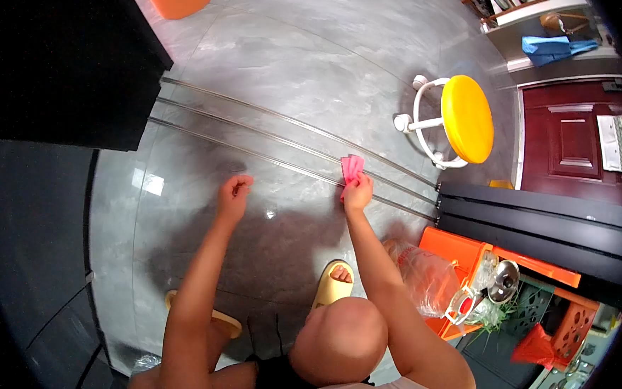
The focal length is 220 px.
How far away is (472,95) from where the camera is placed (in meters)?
0.429

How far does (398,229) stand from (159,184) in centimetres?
72.8

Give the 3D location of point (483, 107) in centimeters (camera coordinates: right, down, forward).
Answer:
(50.6, -25.1, 44.9)

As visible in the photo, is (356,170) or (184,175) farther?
(356,170)

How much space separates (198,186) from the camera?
1.614 feet

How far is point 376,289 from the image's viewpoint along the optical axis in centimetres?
38.6

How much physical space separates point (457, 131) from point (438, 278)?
36.5cm

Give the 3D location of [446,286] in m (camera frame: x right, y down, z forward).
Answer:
(0.328, 0.225, 0.418)

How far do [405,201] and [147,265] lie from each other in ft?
2.703

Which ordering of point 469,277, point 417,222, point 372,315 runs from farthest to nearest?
1. point 417,222
2. point 469,277
3. point 372,315

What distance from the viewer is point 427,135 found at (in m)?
0.675

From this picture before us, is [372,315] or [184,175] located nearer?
[372,315]

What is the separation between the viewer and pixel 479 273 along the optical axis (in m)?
0.500

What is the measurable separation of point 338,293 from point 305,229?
21.6 cm

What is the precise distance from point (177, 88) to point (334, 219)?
1.875 ft

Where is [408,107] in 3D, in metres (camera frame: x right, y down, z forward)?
(0.328, -0.290, 0.639)

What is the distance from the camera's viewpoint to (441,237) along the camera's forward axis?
2.210 feet

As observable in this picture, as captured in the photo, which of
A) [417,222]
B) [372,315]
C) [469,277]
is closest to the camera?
[372,315]

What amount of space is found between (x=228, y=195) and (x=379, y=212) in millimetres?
450

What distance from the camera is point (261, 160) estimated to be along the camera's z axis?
21.02 inches

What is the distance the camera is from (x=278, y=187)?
558mm

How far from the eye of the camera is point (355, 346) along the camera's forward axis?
22.1 cm
